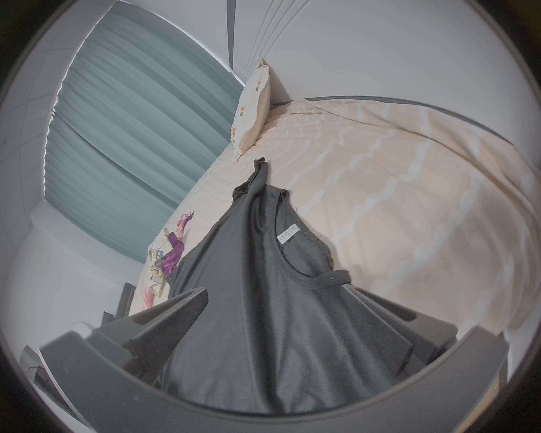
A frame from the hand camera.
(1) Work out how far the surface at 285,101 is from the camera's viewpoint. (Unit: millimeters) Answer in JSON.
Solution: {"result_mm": 597}
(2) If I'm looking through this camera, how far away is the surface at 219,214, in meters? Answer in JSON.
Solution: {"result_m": 0.451}
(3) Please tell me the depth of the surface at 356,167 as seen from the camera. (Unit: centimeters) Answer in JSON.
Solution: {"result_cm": 19.0}
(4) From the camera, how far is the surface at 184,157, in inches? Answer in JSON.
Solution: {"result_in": 55.6}
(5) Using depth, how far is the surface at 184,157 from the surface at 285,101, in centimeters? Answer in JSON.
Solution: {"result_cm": 130.8}
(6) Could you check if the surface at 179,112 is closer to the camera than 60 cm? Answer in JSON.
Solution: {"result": false}
